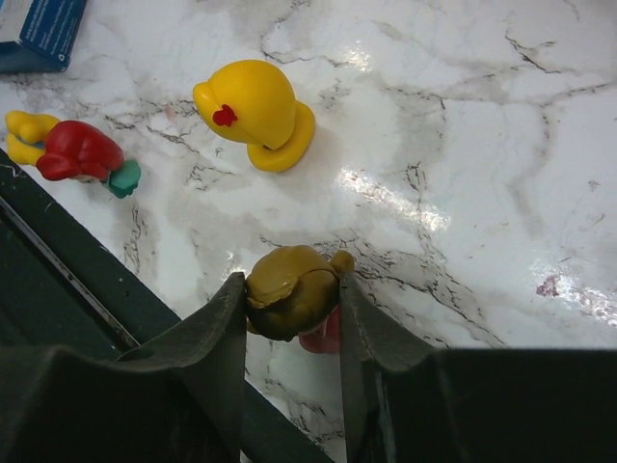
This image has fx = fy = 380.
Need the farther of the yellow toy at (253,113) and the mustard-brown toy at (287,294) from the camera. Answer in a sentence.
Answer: Of the yellow toy at (253,113) and the mustard-brown toy at (287,294), the more distant from the viewpoint is the yellow toy.
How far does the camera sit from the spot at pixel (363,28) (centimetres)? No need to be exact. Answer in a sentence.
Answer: The spot at pixel (363,28) sits 19cm from the camera.
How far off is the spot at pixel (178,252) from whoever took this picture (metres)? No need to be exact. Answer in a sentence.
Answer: From where the picture was taken, the spot at pixel (178,252) is about 0.21m away.
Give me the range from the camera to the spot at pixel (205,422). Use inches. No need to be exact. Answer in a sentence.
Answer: The z-distance from the camera to the spot at pixel (205,422) is 3in.
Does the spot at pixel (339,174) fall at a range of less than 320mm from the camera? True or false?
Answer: True
